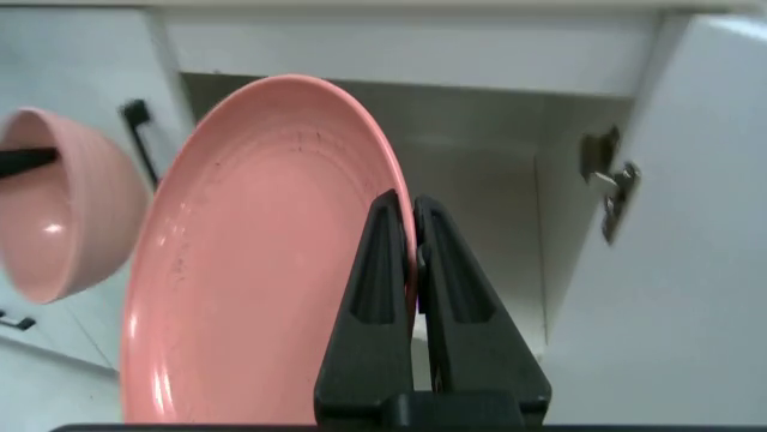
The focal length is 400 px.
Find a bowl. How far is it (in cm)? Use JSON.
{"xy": [54, 204], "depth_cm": 35.6}
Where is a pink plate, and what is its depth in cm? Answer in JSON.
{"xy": [258, 246], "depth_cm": 17.7}
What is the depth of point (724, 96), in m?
0.177
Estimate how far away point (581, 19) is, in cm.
23.2
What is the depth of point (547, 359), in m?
0.416
